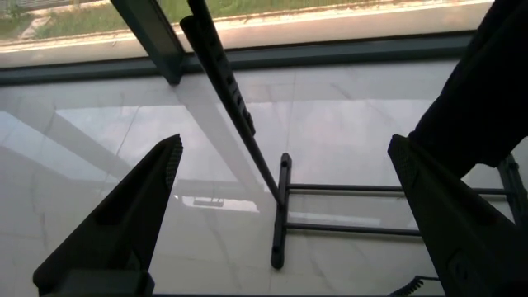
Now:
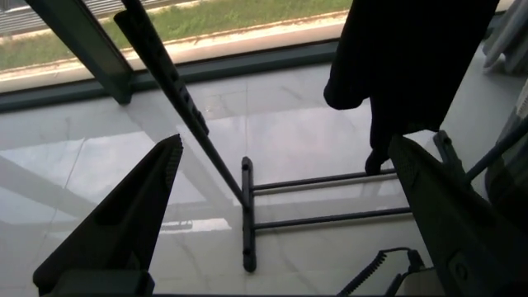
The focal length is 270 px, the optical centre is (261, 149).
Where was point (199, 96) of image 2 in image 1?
[245, 84]
